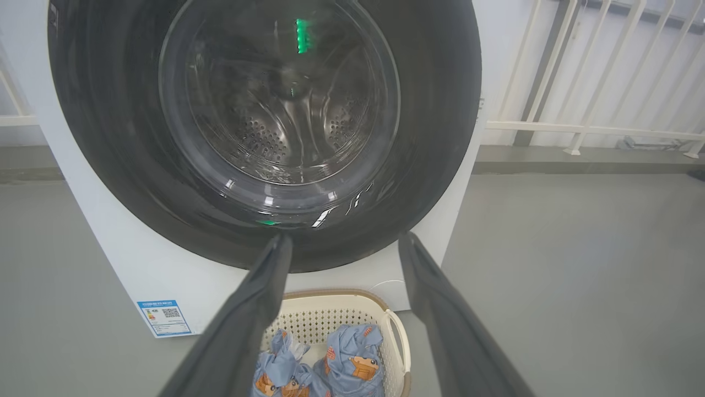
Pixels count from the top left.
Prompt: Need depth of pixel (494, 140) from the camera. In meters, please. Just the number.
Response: 1.489

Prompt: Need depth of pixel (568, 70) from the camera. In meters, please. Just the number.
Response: 1.223

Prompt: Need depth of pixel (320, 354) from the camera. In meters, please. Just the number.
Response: 0.513

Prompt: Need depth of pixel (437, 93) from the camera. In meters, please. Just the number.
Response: 0.325

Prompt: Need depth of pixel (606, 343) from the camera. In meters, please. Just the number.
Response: 0.571

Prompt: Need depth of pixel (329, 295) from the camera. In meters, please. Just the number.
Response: 0.509

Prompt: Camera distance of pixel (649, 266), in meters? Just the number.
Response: 0.789

